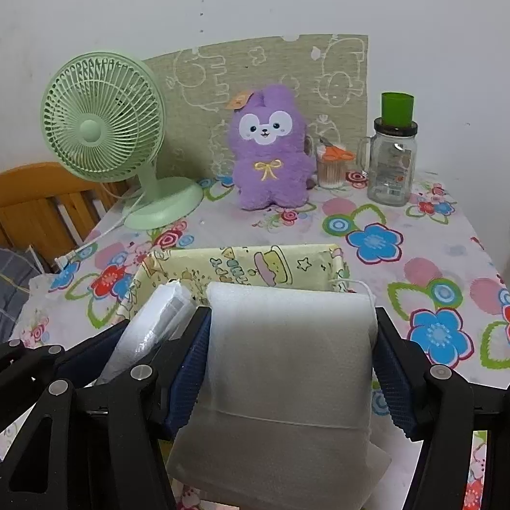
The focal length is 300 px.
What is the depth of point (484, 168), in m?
0.569
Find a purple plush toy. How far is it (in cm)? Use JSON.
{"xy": [267, 131], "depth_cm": 47.1}
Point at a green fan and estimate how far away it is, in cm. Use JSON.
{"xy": [103, 105], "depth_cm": 31.8}
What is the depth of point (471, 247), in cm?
39.2
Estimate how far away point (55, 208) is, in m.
0.686
